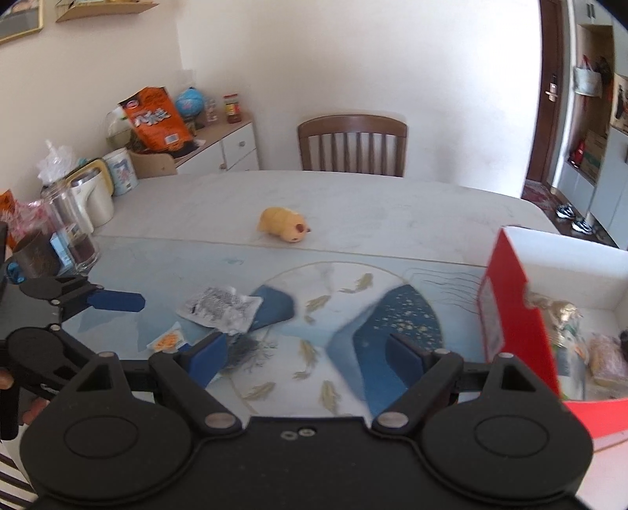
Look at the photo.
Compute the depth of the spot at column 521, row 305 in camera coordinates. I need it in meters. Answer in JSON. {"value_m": 0.205}
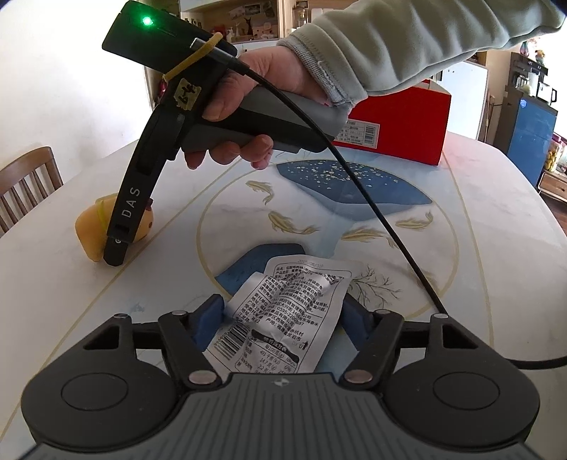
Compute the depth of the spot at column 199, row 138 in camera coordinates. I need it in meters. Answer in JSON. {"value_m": 0.170}
